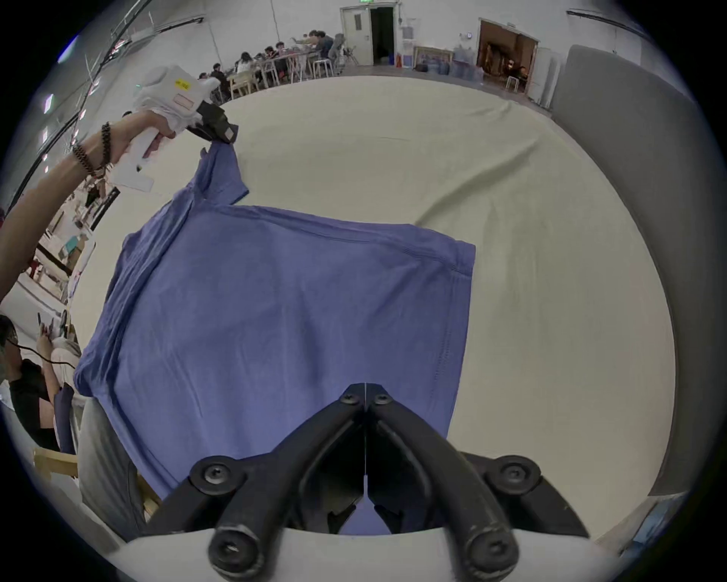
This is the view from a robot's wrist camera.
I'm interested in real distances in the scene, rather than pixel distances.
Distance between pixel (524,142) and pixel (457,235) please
44.6 cm.
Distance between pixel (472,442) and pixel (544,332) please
12.4 cm.
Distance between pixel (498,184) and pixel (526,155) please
20.2 cm.
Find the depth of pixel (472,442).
13.0 cm.
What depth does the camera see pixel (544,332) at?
16.0 cm.
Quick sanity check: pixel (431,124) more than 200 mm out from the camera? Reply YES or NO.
YES.
